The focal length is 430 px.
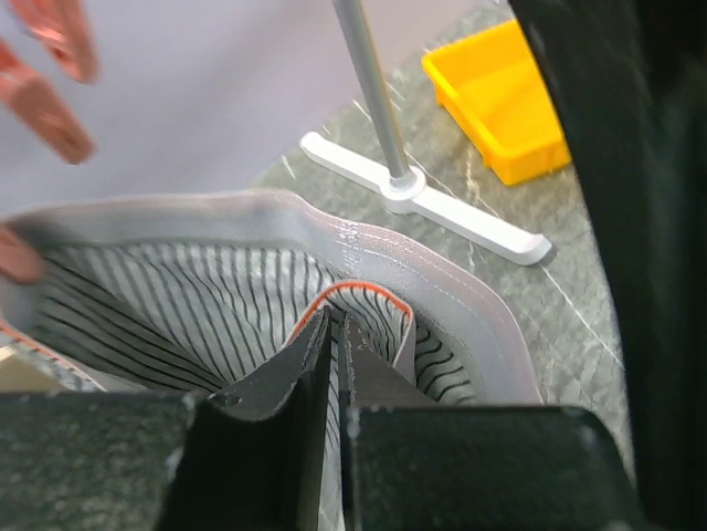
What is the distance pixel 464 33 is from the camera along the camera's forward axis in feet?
2.385

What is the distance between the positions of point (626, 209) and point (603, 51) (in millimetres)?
21

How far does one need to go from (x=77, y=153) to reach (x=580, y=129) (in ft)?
0.655

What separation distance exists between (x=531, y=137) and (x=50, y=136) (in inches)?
20.60

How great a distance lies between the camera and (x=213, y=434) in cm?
4.3

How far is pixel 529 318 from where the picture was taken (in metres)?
0.415

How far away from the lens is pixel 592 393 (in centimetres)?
36.3

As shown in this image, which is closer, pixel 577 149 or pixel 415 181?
pixel 577 149

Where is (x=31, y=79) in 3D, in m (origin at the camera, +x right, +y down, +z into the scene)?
(-0.122, -0.072, 0.162)

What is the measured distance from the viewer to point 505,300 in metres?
0.433

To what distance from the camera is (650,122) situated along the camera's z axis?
52 mm

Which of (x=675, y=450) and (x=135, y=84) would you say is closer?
(x=675, y=450)

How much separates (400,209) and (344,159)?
125mm

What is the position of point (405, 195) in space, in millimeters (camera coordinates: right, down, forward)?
(64, -86, 513)

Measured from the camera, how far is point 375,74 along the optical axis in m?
0.376

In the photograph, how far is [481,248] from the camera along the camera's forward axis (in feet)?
1.554

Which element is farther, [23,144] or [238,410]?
[23,144]
